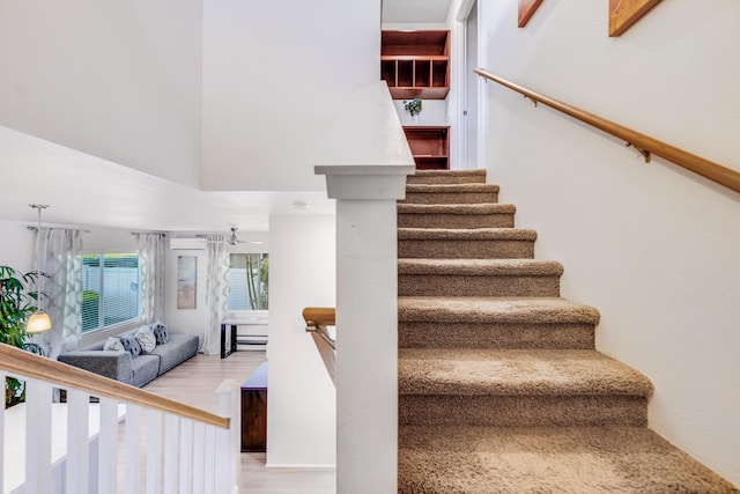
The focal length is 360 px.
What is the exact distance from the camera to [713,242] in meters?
0.98

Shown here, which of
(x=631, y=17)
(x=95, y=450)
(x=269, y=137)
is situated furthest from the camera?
(x=95, y=450)

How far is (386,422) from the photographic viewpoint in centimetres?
73

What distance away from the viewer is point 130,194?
86.0 inches

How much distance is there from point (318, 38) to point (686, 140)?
182 centimetres

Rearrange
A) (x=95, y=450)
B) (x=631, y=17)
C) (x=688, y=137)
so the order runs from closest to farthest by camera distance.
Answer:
(x=688, y=137), (x=631, y=17), (x=95, y=450)

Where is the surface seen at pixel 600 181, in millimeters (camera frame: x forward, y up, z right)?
(1467, 268, 937)

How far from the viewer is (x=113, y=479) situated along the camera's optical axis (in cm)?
123

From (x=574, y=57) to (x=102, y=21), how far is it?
1921 millimetres

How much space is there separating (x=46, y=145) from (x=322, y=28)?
154cm

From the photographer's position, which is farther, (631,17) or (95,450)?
(95,450)

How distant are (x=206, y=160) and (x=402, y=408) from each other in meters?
1.69

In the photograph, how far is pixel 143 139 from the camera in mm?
1513

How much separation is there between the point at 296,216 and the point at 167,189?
147 centimetres

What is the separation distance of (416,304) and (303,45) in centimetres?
161

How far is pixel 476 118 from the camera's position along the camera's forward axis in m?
3.46

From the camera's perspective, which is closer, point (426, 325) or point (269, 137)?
point (426, 325)

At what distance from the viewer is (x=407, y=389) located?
1167 millimetres

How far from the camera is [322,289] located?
133 inches

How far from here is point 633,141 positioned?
1199 mm

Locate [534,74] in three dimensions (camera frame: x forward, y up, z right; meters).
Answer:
(2.07, 0.99, 0.94)

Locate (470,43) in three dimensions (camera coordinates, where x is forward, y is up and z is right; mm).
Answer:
(3906, 2202, 1082)

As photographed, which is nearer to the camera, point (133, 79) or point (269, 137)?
point (133, 79)
